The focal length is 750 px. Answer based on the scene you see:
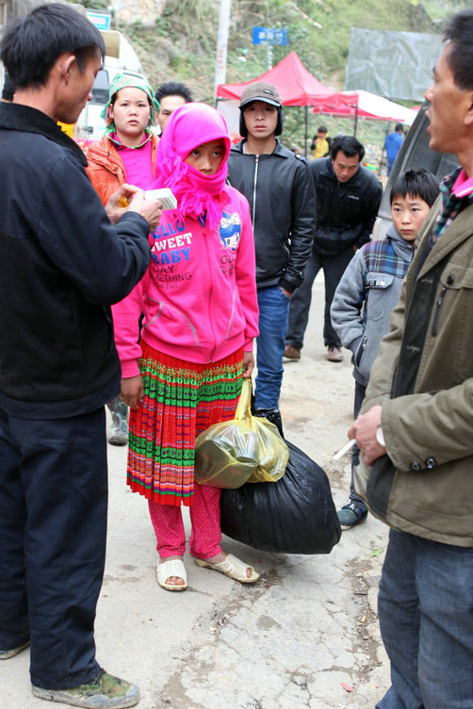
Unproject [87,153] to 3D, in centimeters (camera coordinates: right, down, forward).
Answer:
(-75, -101, 378)

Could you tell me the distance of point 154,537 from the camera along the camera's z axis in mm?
3543

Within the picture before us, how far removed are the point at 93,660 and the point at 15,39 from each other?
1.86m

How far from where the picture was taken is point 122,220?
2.28 m

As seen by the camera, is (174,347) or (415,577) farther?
(174,347)

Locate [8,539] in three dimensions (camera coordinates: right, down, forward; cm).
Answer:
(-71, 58, 239)

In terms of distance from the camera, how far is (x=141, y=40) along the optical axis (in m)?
22.8

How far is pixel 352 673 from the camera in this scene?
106 inches

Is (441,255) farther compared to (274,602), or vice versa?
(274,602)

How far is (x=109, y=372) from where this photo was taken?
7.54 feet

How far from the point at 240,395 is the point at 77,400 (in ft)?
3.56

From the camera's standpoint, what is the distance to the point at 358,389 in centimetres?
366

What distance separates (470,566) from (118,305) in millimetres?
1614

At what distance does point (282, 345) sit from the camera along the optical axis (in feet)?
15.3

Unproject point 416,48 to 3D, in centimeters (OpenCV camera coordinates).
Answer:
(499, -847, 2072)

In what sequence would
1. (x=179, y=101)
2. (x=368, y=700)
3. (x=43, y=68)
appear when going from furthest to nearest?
(x=179, y=101), (x=368, y=700), (x=43, y=68)

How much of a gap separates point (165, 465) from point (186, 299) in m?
0.66

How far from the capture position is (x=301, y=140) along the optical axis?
23.4 meters

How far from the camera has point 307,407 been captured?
17.8ft

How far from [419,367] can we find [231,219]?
1.37 meters

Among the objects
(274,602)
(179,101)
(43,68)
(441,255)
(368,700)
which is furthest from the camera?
(179,101)

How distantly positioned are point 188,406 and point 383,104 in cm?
1293

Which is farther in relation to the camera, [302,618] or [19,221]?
[302,618]
